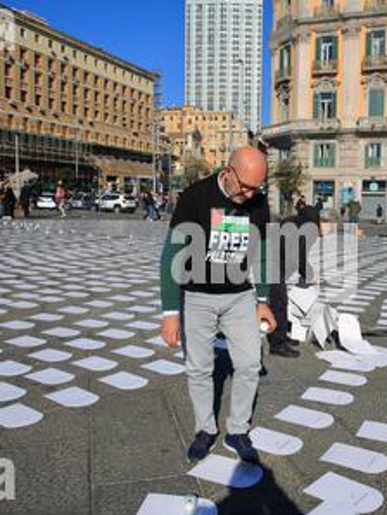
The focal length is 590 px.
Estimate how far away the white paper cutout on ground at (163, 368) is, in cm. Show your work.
Edge pixels: (144, 363), (182, 373)
Real span ≈ 34.1 cm
Span in pixels = √((182 - 144)² + (373 - 363)²) = 39 px
Distance from the camera = focal length · real span / span in pixels = 590 · 34.1 / 39 = 515.9 cm
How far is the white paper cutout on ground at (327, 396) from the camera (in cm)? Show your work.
Edge pixels: (304, 392), (353, 400)
Real span ≈ 38.4 cm
Span in pixels = √((353 - 304)² + (400 - 392)²) = 50 px
Distance from the camera = focal length · real span / span in pixels = 590 · 38.4 / 50 = 453.1 cm
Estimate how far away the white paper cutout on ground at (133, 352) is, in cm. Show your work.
Edge pixels: (114, 349), (151, 356)
Real span ≈ 36.1 cm
Span in pixels = √((151 - 114)² + (356 - 349)²) = 38 px
Distance from the camera = focal length · real span / span in pixels = 590 · 36.1 / 38 = 560.5 cm
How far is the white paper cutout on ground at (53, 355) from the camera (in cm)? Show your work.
Edge pixels: (28, 355), (72, 355)
Real span ≈ 40.0 cm
Span in pixels = 72 - 28 = 44 px
Distance from the camera = focal length · real span / span in pixels = 590 · 40.0 / 44 = 536.4 cm
